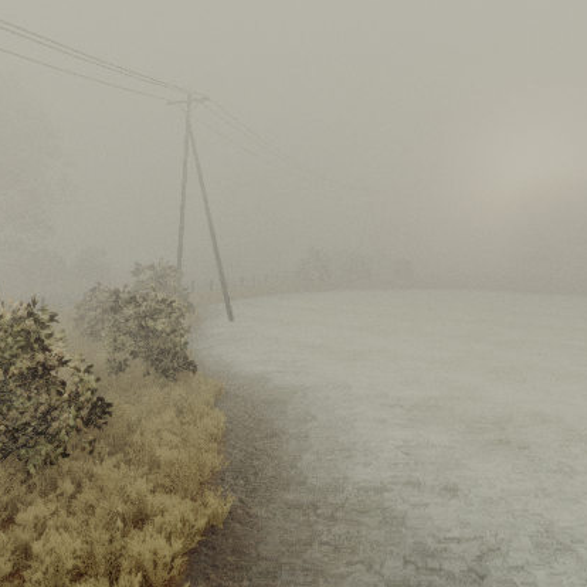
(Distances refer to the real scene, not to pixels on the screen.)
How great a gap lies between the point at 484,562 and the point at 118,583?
4.45 meters

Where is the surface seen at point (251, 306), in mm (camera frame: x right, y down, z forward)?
(-2805, 755, 30557)

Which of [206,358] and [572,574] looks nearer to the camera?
[572,574]

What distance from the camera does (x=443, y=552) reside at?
6455 millimetres

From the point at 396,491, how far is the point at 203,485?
313cm

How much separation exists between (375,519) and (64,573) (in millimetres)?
4073

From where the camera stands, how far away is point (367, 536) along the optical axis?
21.9 ft

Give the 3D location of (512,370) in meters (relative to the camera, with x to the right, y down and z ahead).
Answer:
(7.59, 2.58, 16.30)

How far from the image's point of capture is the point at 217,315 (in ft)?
86.5

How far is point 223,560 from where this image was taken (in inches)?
239

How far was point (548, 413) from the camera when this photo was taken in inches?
474

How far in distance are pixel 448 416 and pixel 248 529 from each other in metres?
6.46

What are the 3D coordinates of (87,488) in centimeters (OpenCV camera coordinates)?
(-288, 267, 670)

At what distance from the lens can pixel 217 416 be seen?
10.8 meters

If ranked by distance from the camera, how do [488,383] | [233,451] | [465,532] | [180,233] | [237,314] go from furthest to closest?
[237,314] > [180,233] > [488,383] > [233,451] > [465,532]

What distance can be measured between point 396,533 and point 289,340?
43.9 ft

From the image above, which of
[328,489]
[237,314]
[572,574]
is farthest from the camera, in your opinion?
[237,314]

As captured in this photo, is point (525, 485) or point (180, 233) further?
point (180, 233)

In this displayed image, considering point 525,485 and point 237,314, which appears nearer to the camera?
point 525,485

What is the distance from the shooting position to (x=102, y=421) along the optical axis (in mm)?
8338
